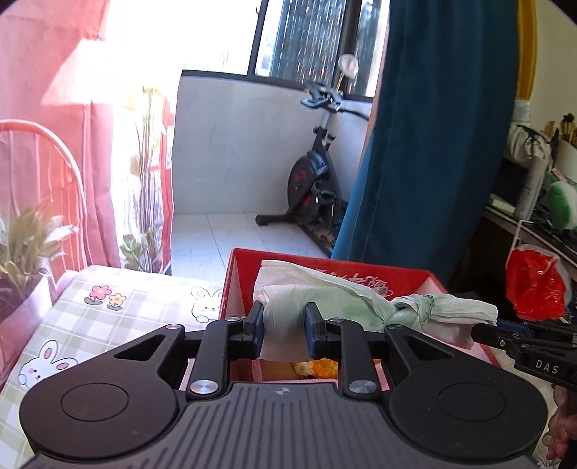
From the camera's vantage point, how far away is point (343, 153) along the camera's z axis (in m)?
1.582

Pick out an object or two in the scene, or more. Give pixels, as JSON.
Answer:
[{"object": "red box", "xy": [335, 269]}]

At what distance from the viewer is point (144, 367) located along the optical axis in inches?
2.48

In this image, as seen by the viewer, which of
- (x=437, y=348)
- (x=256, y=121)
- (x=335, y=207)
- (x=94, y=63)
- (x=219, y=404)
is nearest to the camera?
(x=219, y=404)

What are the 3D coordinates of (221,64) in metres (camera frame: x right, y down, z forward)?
(-0.445, -1.276, 1.572)

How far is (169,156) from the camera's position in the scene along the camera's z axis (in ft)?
2.736

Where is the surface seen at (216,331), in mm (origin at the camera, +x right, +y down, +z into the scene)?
(-24, 31, 89)

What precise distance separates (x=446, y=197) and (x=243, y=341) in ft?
1.555

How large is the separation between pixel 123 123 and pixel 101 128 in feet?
0.307

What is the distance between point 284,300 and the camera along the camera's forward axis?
0.140 meters

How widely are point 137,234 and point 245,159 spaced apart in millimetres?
1339

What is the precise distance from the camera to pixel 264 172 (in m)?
1.975

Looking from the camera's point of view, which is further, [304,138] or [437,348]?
[304,138]

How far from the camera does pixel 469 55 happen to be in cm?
28.9

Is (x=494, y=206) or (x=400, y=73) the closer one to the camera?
(x=400, y=73)

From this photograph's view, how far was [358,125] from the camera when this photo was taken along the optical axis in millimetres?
1538

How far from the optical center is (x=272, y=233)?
6.033 ft

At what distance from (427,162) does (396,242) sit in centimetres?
16.3
